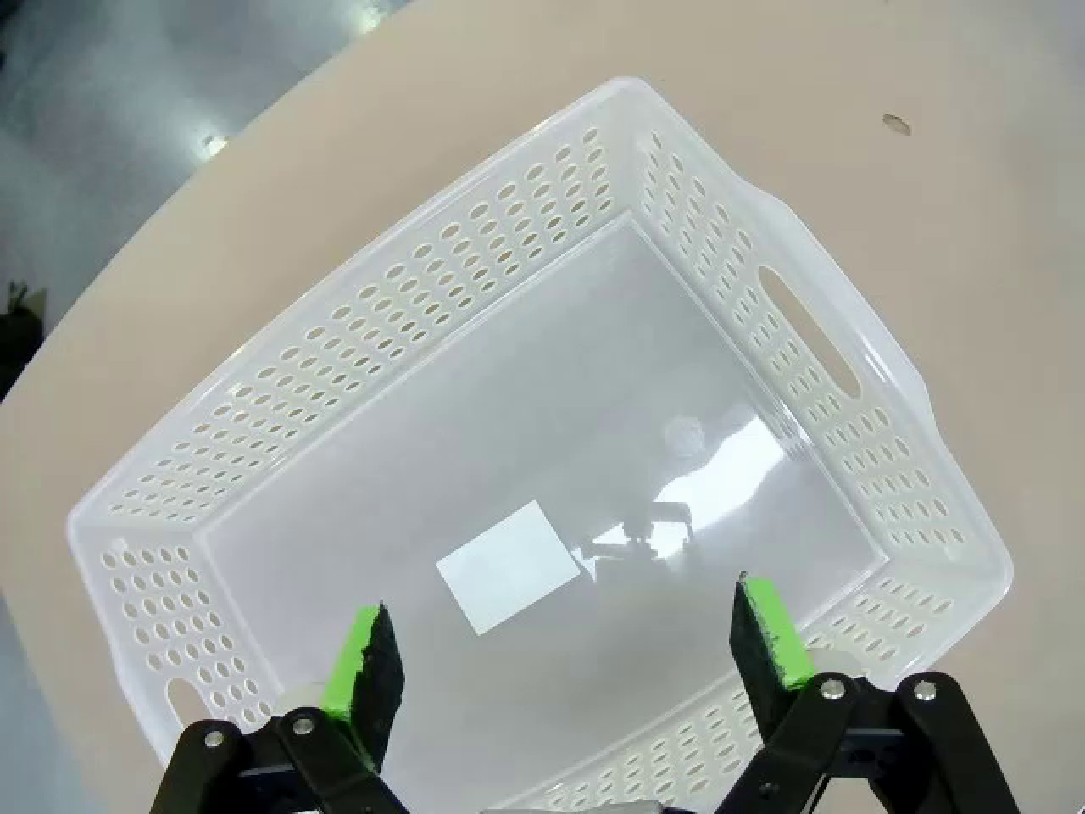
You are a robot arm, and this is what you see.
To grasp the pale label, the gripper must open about 35 mm.
